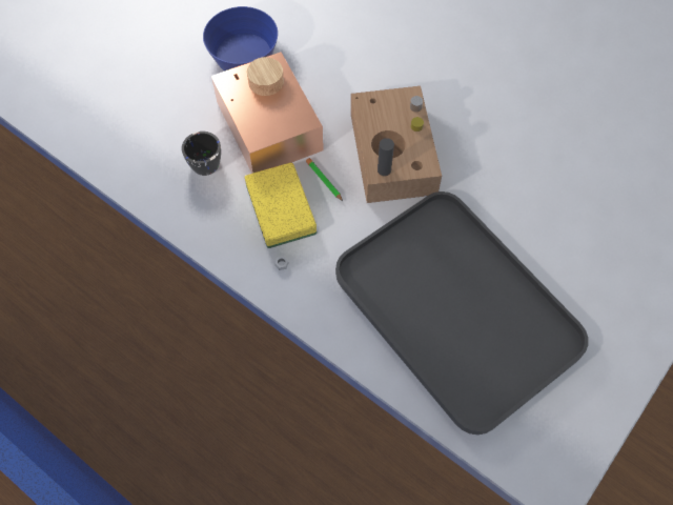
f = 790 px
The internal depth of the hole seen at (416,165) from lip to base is 1 cm.
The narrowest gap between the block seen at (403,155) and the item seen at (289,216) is 8 cm.
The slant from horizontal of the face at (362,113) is 0°.
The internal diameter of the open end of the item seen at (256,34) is 11 cm.
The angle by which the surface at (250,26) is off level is 71°.
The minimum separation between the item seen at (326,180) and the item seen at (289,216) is 2 cm.
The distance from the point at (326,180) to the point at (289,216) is 9 cm.
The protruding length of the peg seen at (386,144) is 6 cm.
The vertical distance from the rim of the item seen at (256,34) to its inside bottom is 4 cm.
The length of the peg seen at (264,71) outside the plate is 2 cm.
